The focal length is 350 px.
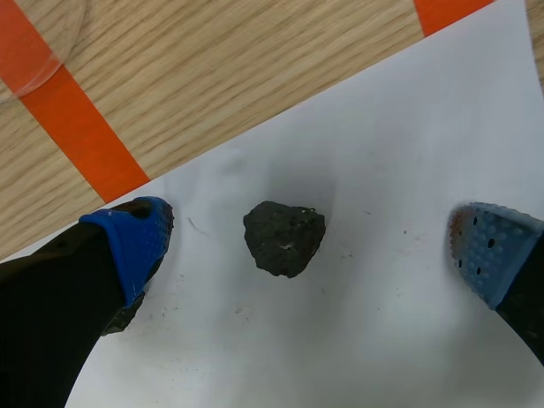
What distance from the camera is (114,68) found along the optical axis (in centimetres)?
10.4

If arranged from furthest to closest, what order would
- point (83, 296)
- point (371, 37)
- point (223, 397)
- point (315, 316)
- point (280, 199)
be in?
1. point (223, 397)
2. point (315, 316)
3. point (280, 199)
4. point (371, 37)
5. point (83, 296)

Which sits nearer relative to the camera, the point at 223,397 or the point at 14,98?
the point at 14,98

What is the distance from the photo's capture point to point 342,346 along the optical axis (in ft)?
0.485

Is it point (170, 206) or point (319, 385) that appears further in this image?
point (319, 385)

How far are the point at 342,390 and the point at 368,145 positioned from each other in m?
0.116

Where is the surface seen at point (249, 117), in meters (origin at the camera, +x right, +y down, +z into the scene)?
(-0.007, -0.027, 0.109)

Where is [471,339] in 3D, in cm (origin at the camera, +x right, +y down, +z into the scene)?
(8.4, 5.7, 14.3)

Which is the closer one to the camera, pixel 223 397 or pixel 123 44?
pixel 123 44

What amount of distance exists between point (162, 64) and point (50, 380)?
0.085m

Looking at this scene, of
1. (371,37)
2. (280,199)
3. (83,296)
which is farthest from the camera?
(280,199)

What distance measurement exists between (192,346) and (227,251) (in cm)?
5.3

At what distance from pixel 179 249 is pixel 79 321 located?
0.183ft

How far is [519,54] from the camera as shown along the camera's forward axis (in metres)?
0.099

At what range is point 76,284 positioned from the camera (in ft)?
0.243

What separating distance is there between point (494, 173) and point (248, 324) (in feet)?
0.352

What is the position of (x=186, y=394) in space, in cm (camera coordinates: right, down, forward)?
(-4.0, 9.0, 16.2)

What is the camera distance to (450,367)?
151 mm

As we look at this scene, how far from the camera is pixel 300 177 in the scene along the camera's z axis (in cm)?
11.6

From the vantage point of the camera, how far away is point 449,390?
6.17 inches

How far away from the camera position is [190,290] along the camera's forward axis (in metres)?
0.138

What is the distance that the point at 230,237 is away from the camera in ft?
0.417

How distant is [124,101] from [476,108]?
10.8 centimetres
